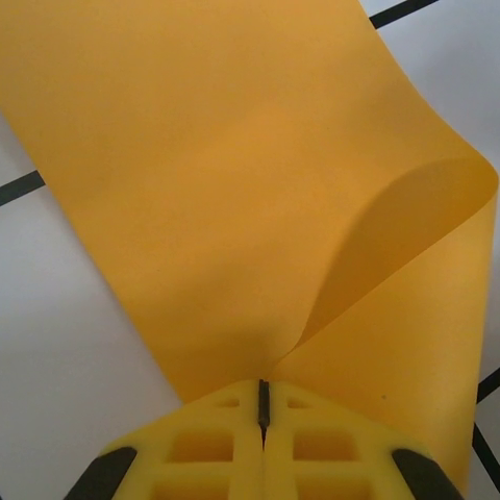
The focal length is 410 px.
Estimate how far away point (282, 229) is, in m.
0.100
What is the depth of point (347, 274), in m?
0.102
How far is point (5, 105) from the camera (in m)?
0.092
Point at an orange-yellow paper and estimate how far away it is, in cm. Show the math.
Position in the image: (279, 213)
Edges: (121, 303), (430, 109)
Apparent span = √((430 - 121)² + (303 - 109)²) = 365 px
Real span ≈ 9.4 cm
Distance from the camera = focal length × real span / apparent span = 410 × 9.4 / 365 = 10.6 cm
